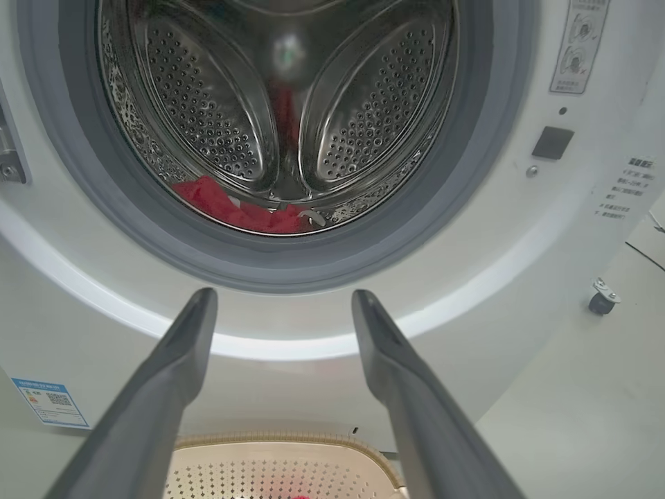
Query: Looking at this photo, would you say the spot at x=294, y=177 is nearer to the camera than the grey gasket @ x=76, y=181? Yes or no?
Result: No.
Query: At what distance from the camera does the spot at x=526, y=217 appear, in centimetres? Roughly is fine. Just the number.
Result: 27
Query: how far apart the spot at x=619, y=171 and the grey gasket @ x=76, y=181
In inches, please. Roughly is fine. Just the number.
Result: 16
